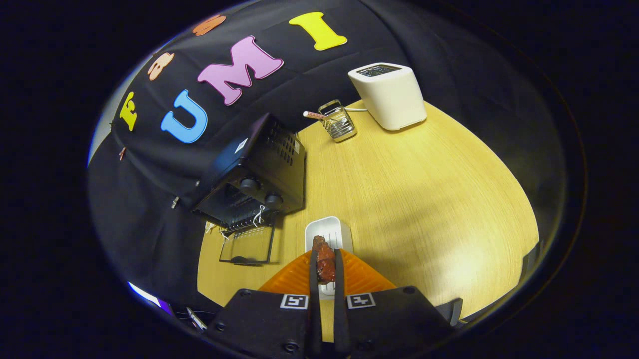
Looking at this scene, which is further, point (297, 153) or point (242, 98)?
point (242, 98)

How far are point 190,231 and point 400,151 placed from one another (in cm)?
119.3

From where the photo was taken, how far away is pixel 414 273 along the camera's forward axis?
0.560 feet

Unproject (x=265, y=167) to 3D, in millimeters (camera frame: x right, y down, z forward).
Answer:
(-109, -40, 288)

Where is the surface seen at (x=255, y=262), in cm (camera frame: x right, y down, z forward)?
(-16.2, 20.7, 32.3)

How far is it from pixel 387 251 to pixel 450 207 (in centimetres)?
12.5

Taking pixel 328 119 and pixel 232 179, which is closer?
pixel 232 179

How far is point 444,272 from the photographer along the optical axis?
0.144 metres

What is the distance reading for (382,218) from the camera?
0.834 feet

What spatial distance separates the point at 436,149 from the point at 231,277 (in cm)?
67.3

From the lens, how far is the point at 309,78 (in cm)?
54.6

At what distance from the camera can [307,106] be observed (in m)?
0.651

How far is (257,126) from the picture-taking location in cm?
33.9

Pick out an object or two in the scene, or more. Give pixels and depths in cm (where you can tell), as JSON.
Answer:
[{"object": "light wood-grain table", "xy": [430, 199], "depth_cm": 22.1}, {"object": "black toaster oven", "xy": [254, 174], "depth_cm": 26.4}, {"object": "white toaster", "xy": [389, 95], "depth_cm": 24.8}, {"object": "wire holder", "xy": [338, 121]}, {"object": "white dish", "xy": [329, 231], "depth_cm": 25.7}]

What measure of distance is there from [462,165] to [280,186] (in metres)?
0.344

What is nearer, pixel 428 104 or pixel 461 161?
pixel 461 161

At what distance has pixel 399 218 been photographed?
0.776 ft

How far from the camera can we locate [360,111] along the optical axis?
0.491 metres
